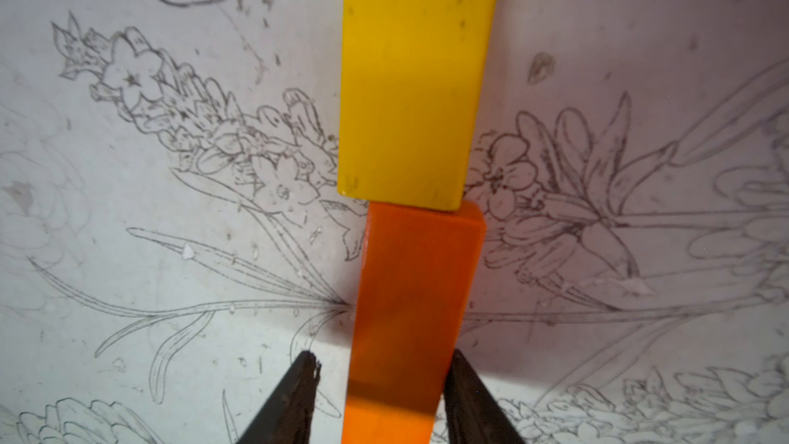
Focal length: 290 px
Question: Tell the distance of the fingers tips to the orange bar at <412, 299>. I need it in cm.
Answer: 3.3

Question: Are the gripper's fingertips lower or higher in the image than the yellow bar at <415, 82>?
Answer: Lower.

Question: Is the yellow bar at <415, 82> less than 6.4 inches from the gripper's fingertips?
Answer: Yes.

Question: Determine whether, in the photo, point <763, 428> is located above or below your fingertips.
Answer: Below.

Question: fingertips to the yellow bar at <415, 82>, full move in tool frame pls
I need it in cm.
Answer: right by 0.7 / up by 8.1 / forward by 0.6

